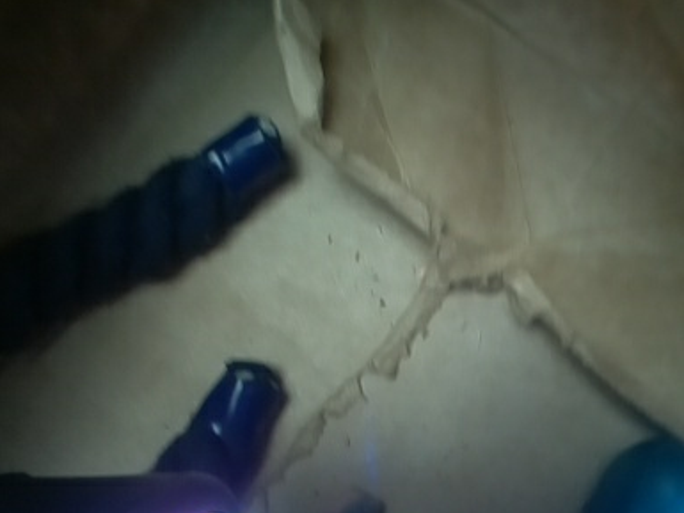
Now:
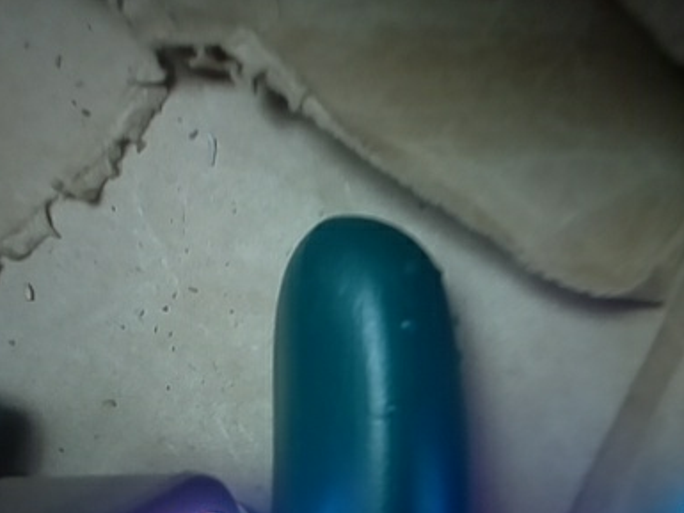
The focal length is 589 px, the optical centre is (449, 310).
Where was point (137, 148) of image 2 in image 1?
[423, 335]
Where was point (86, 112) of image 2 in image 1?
[382, 303]
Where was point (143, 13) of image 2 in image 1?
[451, 258]
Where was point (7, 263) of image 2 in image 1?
[329, 419]
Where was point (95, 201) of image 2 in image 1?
[393, 375]
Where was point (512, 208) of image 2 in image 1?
out of view
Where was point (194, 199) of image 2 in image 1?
[465, 379]
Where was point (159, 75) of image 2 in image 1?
[442, 283]
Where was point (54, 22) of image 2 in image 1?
[350, 221]
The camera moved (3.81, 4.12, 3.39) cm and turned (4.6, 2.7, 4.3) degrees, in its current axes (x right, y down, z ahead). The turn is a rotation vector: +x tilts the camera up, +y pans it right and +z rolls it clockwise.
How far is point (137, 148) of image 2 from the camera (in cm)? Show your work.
In image 1: (423, 335)
Lens distortion: too large to triangulate
Depth by eye ≈ 8.9 cm
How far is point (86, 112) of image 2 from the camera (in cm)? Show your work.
In image 1: (382, 303)
Lens distortion: too large to triangulate
Depth by eye ≈ 9.0 cm
